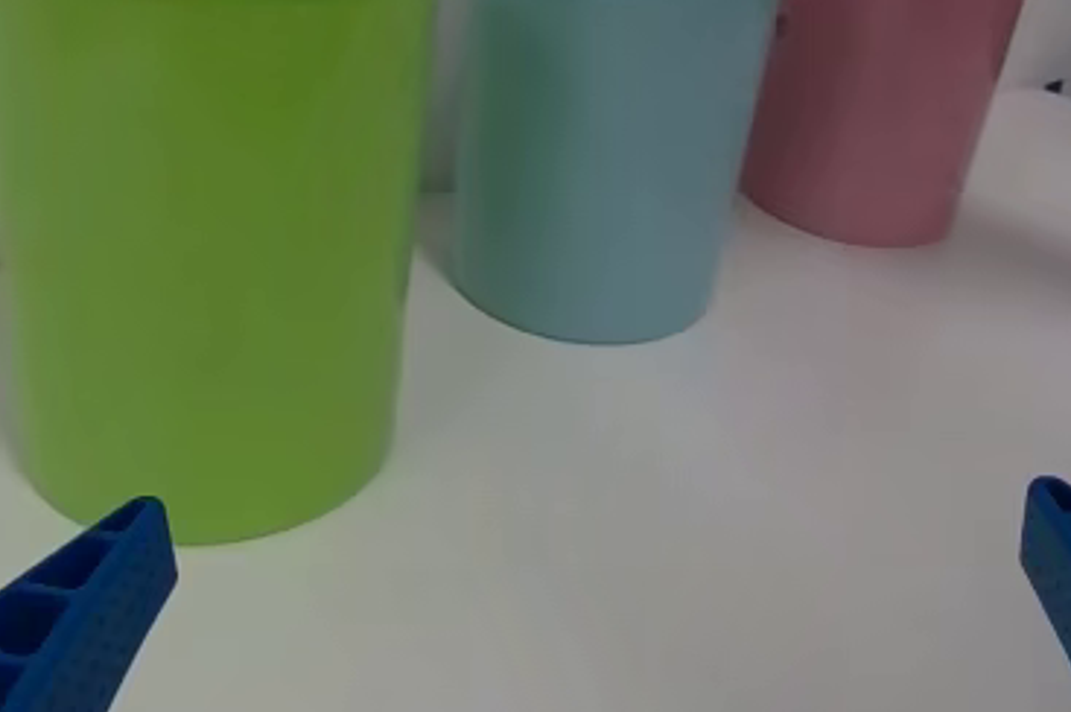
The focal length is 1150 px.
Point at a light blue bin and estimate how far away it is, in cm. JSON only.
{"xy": [614, 53], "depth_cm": 47.4}
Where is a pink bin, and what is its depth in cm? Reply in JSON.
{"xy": [897, 21], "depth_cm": 61.4}
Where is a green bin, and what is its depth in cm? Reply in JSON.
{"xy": [205, 144], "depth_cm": 33.3}
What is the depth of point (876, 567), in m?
0.433
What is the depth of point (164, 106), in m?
0.326
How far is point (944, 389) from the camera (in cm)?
55.0
